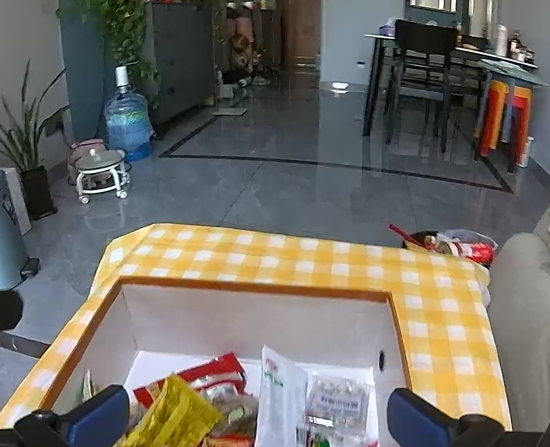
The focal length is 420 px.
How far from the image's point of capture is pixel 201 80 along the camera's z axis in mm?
3436

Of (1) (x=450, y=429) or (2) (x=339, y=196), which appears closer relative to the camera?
(1) (x=450, y=429)

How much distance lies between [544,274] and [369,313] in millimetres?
511

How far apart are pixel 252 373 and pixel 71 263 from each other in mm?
1211

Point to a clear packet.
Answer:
[340, 398]

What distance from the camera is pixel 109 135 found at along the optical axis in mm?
2352

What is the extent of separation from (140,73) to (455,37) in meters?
2.02

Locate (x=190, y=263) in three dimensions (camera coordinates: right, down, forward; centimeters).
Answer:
(-13.7, 6.3, 67.0)

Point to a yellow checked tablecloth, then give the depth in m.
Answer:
[445,306], 0.576 m

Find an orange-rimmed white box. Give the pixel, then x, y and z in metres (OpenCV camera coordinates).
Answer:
(266, 318), at (-0.009, 0.101, 0.443)

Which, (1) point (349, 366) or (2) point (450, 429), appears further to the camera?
(1) point (349, 366)

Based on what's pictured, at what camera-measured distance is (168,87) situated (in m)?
2.82

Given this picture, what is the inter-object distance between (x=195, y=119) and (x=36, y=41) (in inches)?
62.65

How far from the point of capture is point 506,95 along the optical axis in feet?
7.45

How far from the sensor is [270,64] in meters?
5.35

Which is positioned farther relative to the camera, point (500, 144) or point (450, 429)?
point (500, 144)

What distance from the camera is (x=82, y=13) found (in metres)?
2.11

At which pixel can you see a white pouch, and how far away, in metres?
(281, 407), 0.366 metres

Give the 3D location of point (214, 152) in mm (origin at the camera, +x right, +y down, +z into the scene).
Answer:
(-363, -441, 2549)

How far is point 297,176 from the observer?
2.18 meters

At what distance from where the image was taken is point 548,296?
0.65 metres
